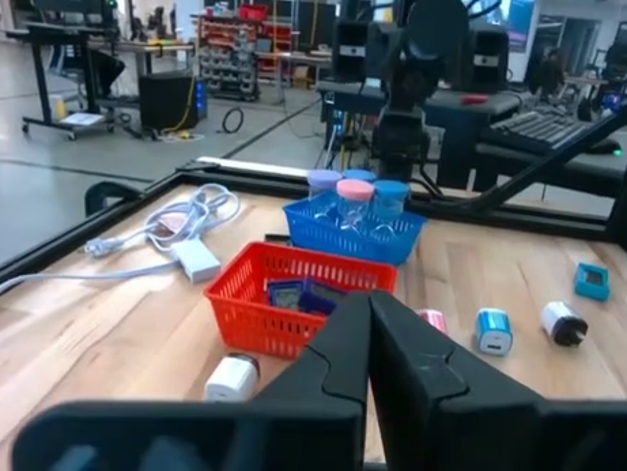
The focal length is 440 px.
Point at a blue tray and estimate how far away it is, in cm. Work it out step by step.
Position in the image: (316, 234)
Endpoints: (288, 223), (415, 240)
Size in pixels = √((415 - 288)² + (240 - 223)²) = 128 px
Real size ≈ 15.7 cm
Distance from the camera = focal length × real size / size in pixels = 440 × 15.7 / 128 = 54.0 cm
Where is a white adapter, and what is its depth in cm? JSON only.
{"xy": [189, 252], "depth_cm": 50.7}
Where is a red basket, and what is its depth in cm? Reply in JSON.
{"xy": [261, 328], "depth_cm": 36.5}
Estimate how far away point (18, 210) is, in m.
2.68
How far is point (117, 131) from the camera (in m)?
4.47
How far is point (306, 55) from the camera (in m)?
5.08
